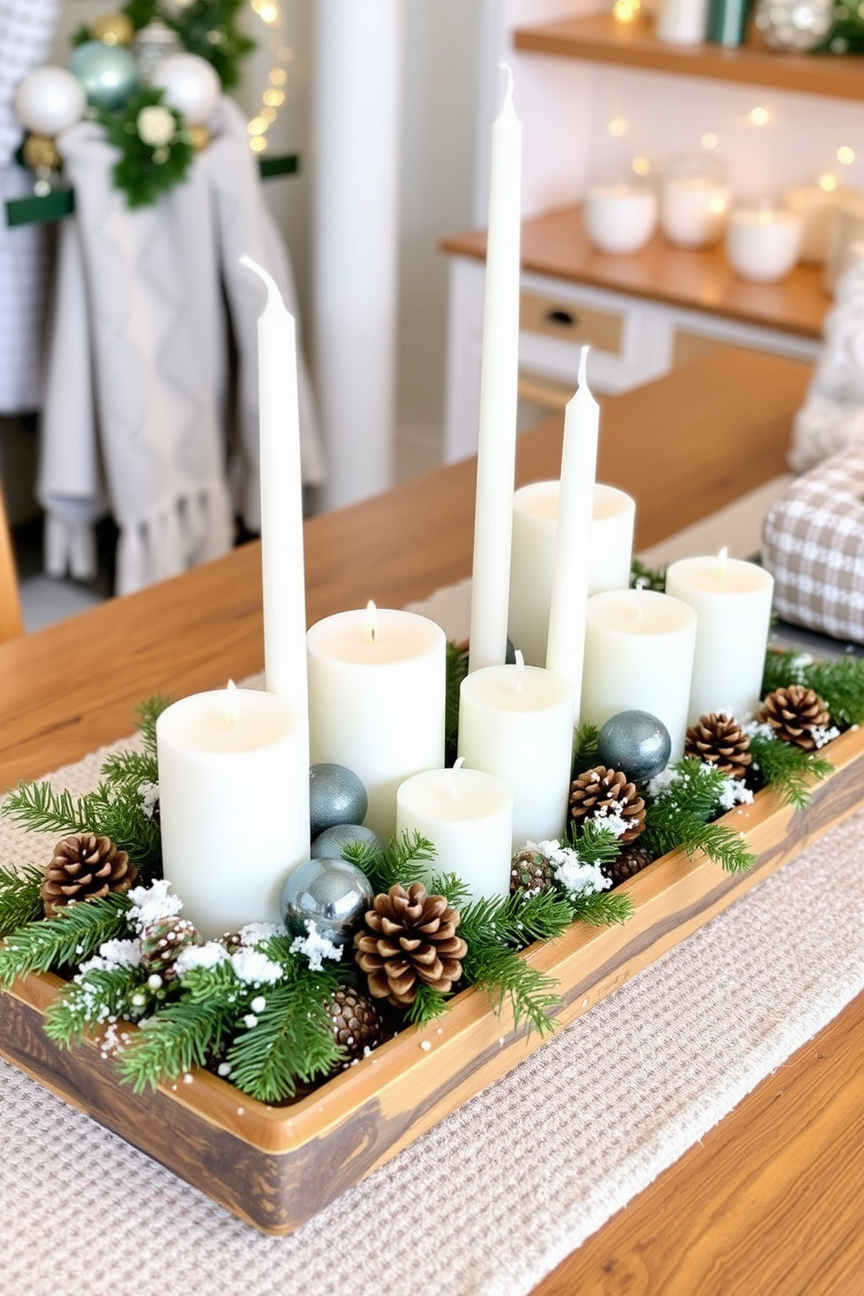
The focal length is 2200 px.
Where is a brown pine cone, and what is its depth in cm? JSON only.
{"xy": [409, 945], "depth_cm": 105.5}
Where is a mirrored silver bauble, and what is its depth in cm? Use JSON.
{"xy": [326, 898], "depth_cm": 106.9}
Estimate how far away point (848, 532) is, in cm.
157.8
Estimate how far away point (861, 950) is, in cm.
126.2
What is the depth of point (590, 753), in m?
1.25
